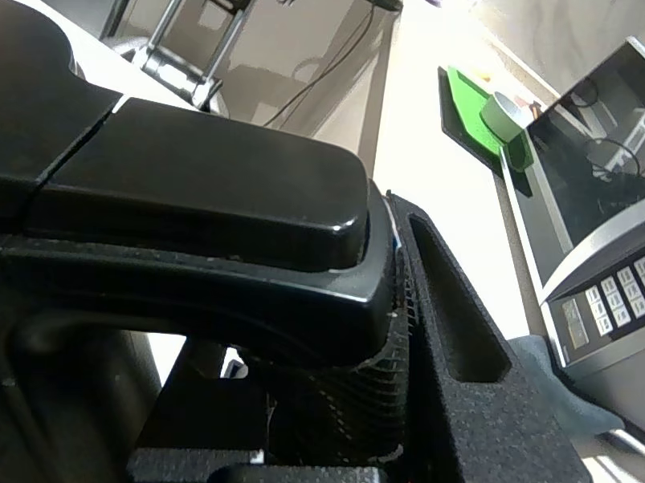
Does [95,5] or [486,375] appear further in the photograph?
[95,5]

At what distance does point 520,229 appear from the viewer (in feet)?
2.550

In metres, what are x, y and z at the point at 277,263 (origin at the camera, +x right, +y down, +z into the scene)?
(-0.006, 0.003, 0.066)

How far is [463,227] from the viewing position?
742 mm

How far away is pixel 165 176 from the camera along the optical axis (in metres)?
0.066

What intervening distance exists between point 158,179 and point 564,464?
0.200 feet

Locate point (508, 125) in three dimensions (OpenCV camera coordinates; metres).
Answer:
(0.345, -0.217, 0.987)

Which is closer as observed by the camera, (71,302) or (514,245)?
(71,302)

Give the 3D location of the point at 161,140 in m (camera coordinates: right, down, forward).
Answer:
(-0.023, -0.015, 0.074)

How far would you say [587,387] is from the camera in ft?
1.973

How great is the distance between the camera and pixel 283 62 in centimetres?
155.9

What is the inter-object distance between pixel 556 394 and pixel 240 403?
1.760ft

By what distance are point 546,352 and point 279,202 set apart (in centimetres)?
61.9

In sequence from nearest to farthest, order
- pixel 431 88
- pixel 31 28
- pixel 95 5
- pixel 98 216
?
pixel 98 216
pixel 31 28
pixel 431 88
pixel 95 5

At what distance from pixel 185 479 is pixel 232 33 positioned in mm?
1261

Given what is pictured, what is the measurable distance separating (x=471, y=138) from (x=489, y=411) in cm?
92.7

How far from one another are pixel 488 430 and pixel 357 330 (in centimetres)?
2.1

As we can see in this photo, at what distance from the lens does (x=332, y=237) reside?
0.065 metres

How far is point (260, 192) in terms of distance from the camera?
2.68 inches

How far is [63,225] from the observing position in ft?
0.201

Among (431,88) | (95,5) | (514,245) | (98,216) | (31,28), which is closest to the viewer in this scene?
(98,216)

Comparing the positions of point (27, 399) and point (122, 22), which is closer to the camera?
point (27, 399)

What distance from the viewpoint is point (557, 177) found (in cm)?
77.1
